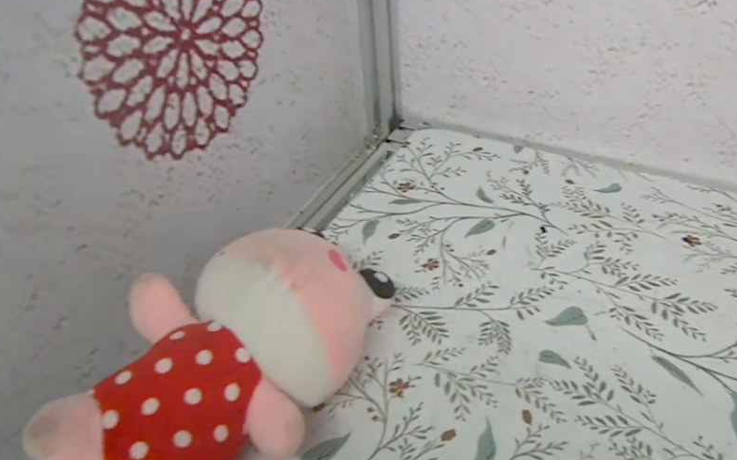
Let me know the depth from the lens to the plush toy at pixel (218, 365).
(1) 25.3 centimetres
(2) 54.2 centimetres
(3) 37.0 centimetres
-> (3)
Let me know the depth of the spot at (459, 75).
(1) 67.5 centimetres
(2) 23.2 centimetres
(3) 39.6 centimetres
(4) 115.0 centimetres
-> (1)
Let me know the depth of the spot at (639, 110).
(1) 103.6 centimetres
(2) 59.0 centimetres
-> (2)
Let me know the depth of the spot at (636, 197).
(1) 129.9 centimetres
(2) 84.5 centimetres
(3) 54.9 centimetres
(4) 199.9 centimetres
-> (3)
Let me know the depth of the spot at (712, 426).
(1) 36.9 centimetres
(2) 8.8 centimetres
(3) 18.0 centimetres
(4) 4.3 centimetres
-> (1)
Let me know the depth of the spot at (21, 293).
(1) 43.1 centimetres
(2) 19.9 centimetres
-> (1)
